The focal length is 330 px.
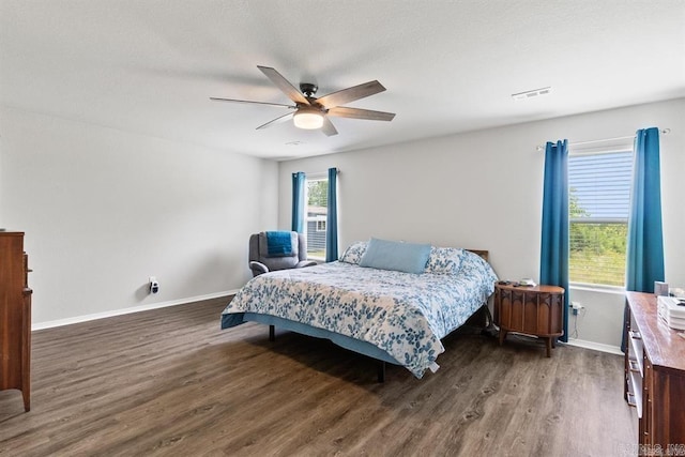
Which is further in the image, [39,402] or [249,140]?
[249,140]

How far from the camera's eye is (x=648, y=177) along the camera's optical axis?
306cm

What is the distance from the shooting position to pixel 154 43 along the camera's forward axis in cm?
224

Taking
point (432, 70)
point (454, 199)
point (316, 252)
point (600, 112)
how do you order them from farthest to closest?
point (316, 252) → point (454, 199) → point (600, 112) → point (432, 70)

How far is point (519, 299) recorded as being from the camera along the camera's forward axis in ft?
11.0

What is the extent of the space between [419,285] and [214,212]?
152 inches

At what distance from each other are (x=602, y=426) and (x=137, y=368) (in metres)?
3.52

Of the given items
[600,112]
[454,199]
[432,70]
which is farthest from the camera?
[454,199]

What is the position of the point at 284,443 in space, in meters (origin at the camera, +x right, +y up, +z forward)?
(-0.34, -1.26, 1.90)

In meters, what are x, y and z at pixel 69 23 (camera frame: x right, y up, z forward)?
(-1.71, 1.28, 2.03)

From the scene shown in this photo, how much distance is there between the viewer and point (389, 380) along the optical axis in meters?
2.70

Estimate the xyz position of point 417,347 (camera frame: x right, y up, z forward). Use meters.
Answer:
(0.55, -0.87, 2.39)

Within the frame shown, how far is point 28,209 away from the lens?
12.2 feet

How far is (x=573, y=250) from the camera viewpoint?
3.63 meters

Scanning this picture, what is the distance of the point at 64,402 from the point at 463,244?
421cm

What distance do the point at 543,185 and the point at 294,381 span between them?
133 inches

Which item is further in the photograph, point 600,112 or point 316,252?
point 316,252

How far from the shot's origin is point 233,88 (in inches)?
117

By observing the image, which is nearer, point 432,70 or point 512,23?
point 512,23

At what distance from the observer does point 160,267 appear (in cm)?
485

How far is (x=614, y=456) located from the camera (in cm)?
180

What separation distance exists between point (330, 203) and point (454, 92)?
117 inches

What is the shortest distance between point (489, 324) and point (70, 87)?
16.6 ft
